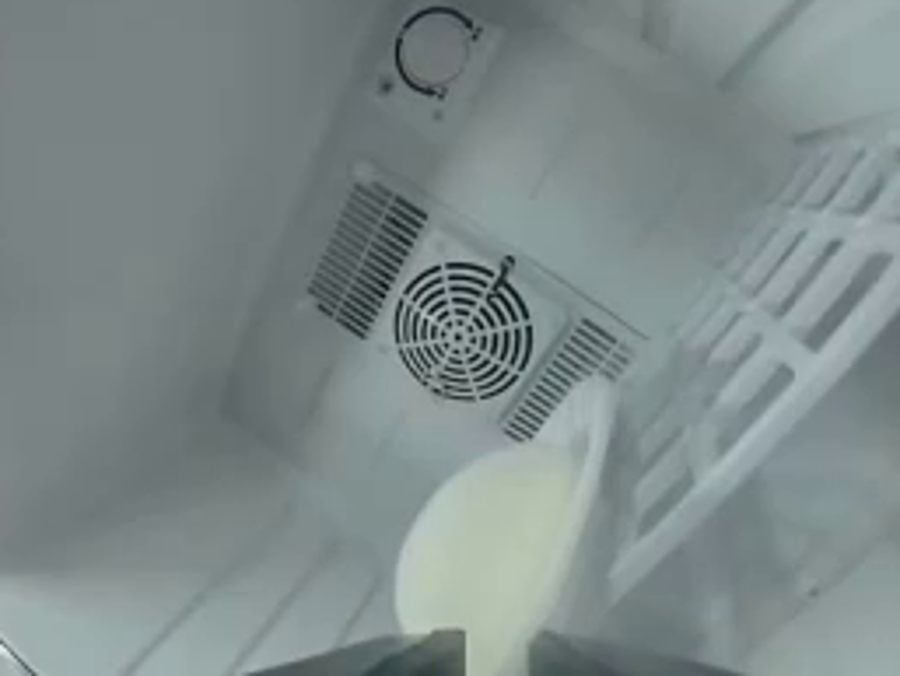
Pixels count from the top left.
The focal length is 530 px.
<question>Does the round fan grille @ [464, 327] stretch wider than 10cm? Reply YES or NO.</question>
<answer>NO</answer>
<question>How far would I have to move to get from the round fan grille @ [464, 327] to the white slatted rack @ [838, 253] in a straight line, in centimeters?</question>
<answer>about 19.4cm</answer>
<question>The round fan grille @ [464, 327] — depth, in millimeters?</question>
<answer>about 284mm</answer>
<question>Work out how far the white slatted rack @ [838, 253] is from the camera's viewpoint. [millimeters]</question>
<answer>about 125mm</answer>
